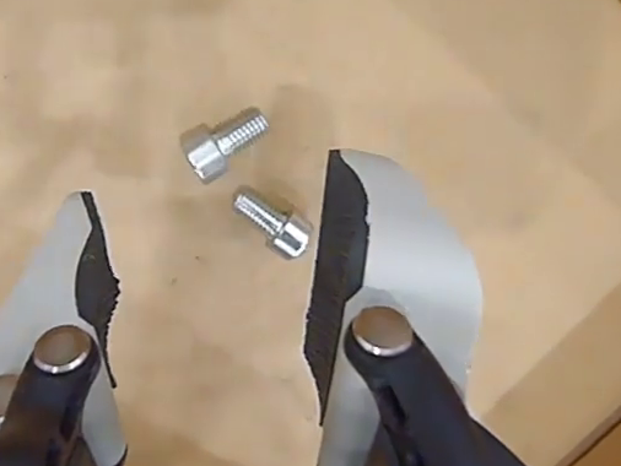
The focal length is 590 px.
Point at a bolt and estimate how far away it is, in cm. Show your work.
Location: (210, 147)
Opposite edges: (188, 161), (268, 121)
Span in pixels = sqrt((268 - 188)^2 + (161 - 121)^2) = 89 px
Physical span ≈ 2.2 cm
Depth = focal length * physical span / span in pixels = 590 * 2.2 / 89 = 14.6 cm
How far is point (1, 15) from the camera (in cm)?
13.7
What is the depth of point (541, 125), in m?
0.156
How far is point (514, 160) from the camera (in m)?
0.159
